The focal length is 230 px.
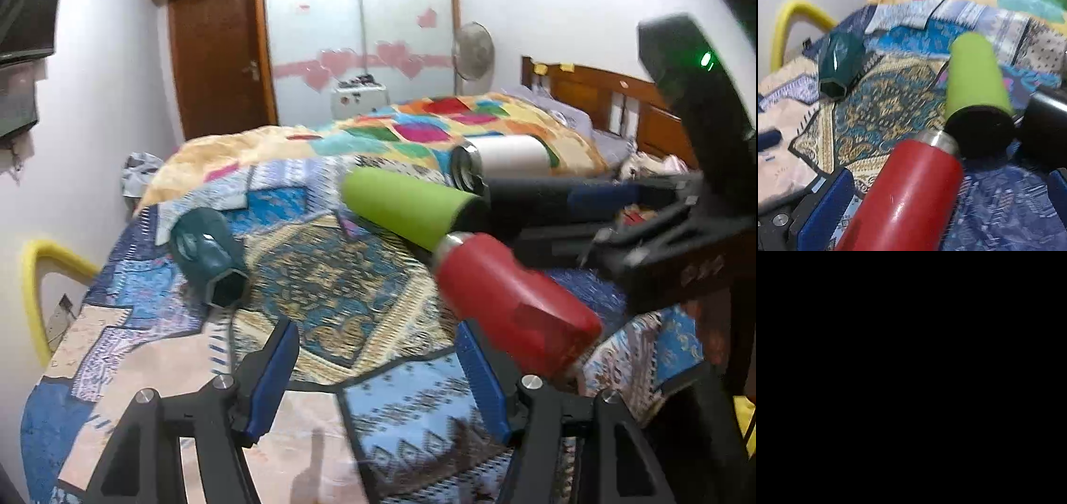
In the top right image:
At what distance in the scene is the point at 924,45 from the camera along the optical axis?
0.534 m

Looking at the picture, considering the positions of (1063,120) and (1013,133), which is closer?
(1063,120)

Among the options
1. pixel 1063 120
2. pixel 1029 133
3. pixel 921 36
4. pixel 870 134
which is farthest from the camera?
pixel 921 36

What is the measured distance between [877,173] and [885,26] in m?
0.520

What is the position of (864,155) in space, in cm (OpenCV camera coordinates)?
(-5.1, 3.1, 24.0)

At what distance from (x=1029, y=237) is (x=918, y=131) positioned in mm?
154

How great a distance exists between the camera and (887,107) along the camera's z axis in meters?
0.295

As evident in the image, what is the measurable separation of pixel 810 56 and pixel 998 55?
1.781 ft

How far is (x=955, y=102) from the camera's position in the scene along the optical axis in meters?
0.194

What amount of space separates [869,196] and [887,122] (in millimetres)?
138

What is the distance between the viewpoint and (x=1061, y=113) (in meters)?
0.158

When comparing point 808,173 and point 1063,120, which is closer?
point 1063,120

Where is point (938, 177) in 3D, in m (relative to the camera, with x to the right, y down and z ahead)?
(0.016, 0.033, 0.146)

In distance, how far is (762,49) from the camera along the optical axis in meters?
1.023

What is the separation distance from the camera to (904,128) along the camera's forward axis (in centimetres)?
26.1

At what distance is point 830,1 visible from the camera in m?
1.290

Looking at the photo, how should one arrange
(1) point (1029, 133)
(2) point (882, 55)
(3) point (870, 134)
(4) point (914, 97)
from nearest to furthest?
(1) point (1029, 133) < (3) point (870, 134) < (4) point (914, 97) < (2) point (882, 55)

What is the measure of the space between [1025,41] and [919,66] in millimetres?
274

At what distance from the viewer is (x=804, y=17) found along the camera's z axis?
3.864 ft

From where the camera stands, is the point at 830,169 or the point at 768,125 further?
the point at 768,125

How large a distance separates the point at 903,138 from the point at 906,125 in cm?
2.0

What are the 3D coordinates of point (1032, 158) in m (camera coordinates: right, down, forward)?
(0.112, 0.033, 0.200)

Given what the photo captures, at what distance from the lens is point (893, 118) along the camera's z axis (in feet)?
0.909
